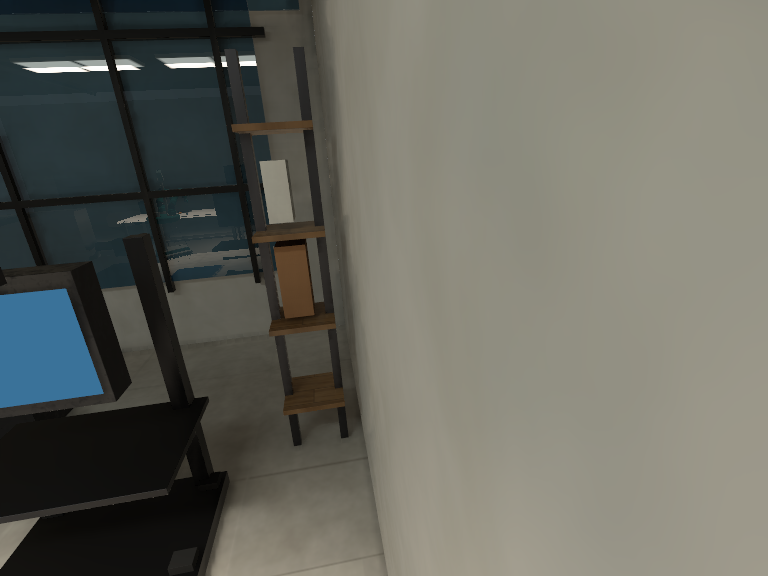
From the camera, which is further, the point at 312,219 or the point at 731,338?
the point at 312,219

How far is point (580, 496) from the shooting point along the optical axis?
17.3cm

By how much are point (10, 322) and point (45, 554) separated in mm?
1196

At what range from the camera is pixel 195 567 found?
65.49 inches

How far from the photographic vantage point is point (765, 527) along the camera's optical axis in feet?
0.313

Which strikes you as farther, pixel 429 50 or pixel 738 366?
pixel 429 50

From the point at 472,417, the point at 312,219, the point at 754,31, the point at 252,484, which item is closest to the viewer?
the point at 754,31

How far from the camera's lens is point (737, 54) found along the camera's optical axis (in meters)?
0.090

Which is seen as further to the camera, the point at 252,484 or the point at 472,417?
the point at 252,484

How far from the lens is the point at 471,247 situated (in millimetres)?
269

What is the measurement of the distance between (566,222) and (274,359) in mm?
3583

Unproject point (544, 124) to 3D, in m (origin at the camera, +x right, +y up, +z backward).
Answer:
(0.070, 0.072, -0.168)

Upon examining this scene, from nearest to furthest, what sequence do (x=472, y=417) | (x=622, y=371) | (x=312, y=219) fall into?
(x=622, y=371)
(x=472, y=417)
(x=312, y=219)

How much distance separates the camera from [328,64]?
1724 mm

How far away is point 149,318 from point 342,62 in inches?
55.29

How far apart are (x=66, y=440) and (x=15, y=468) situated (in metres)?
0.182

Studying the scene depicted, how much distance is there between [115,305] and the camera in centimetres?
367.0

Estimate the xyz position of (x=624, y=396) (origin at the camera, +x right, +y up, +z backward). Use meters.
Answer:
(0.087, -0.039, -0.138)

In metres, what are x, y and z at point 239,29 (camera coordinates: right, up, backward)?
(-1.150, 2.057, -3.048)

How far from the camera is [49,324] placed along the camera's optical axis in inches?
54.68

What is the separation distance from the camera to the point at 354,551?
5.802 feet

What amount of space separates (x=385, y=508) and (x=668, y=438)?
4.724 ft

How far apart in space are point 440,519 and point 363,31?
734 millimetres
